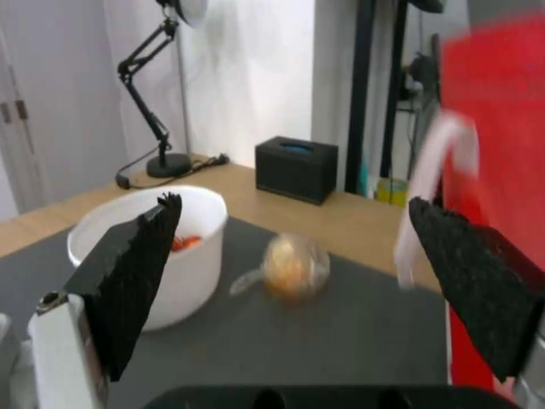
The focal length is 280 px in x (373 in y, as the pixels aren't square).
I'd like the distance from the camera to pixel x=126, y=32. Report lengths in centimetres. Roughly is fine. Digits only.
110
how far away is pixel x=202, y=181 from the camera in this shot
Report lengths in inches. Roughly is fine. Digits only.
34
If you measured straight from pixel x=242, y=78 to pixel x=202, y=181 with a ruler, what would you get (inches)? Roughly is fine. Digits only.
11
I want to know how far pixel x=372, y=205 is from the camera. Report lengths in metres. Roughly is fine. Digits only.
0.72
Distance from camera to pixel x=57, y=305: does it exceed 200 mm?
No
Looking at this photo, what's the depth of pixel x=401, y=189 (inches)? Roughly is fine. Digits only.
38
